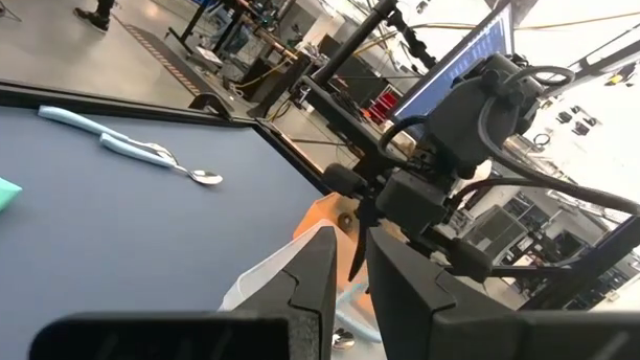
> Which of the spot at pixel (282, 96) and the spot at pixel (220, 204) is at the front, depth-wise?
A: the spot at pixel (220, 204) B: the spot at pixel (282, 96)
A
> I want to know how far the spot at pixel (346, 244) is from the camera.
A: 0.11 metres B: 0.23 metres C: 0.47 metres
C
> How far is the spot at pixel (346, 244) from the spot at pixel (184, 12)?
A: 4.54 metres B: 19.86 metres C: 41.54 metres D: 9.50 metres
A
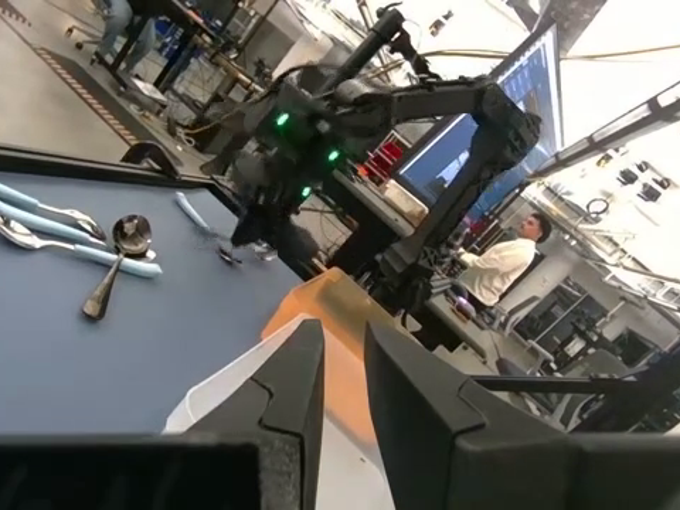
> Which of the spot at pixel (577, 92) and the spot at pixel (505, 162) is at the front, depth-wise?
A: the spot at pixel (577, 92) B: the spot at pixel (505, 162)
B
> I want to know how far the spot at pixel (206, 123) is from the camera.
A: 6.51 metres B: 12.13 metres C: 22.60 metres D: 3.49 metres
D
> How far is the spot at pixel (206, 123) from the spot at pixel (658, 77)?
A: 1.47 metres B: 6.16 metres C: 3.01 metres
C
